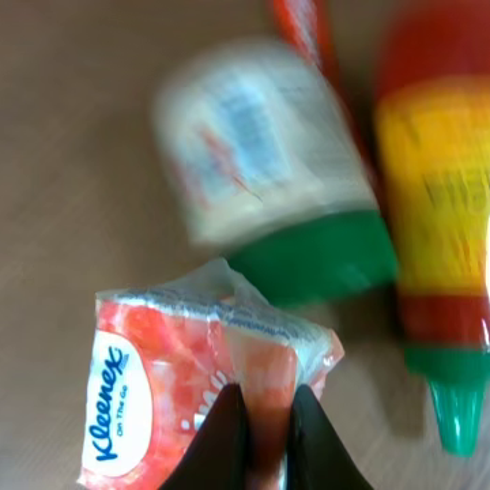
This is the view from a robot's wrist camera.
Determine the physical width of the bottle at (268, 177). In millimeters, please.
about 71 millimetres

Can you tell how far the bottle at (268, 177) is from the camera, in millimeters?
about 161 millimetres

